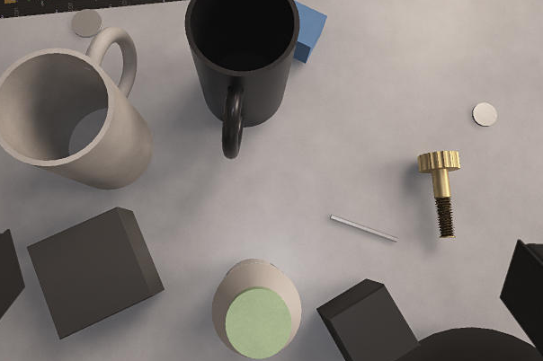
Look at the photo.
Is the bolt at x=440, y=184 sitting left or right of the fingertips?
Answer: Right.
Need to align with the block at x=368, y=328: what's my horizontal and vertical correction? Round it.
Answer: 7 cm to the right and 15 cm down.
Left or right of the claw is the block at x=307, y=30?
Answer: Right.
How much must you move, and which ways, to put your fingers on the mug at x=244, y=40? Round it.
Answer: 2 cm to the left, 1 cm up and 26 cm forward.
